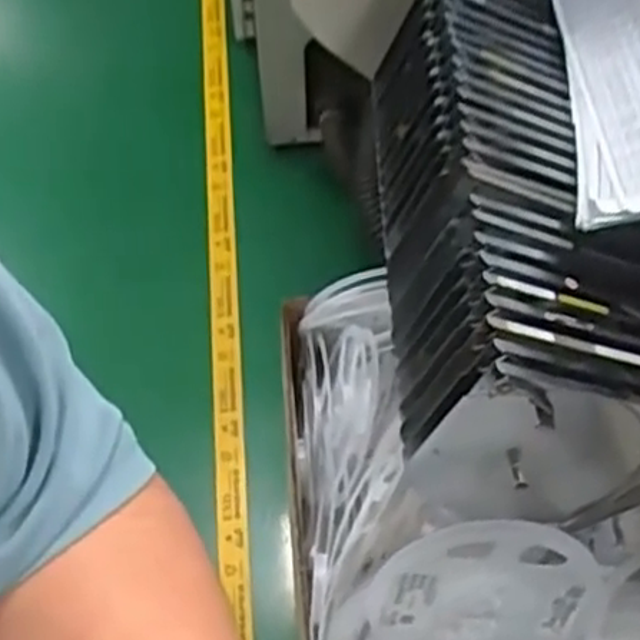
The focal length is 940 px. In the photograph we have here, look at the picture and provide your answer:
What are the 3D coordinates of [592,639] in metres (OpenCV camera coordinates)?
(0.217, 0.254, 0.713)

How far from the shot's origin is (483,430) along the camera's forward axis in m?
0.61

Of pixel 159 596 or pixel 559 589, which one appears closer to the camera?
pixel 159 596

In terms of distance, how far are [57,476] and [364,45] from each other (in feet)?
2.15

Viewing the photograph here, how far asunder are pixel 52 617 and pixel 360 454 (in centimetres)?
56.6

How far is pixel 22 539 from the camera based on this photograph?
31.4cm

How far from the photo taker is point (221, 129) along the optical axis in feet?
6.55

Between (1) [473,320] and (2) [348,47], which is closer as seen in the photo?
(1) [473,320]

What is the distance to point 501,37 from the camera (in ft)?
2.46

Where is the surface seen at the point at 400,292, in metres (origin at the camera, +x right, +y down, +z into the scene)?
(0.060, -0.019, 0.703)

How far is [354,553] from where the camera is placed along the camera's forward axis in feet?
2.47

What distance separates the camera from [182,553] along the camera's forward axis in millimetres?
343

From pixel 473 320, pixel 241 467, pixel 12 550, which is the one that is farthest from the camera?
pixel 241 467

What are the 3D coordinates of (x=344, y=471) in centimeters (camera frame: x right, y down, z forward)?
(2.3, 14.1, 85.3)

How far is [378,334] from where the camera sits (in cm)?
89.4

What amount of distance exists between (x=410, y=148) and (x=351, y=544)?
1.044 ft

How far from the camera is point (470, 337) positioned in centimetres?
59.3

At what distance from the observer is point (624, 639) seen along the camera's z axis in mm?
728

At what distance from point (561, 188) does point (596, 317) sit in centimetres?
11.6

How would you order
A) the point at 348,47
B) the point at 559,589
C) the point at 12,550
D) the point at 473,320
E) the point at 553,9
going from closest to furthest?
the point at 12,550, the point at 473,320, the point at 559,589, the point at 553,9, the point at 348,47

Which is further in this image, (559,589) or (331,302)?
(331,302)

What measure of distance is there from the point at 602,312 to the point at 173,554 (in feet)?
1.23

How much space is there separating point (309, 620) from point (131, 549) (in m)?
0.47
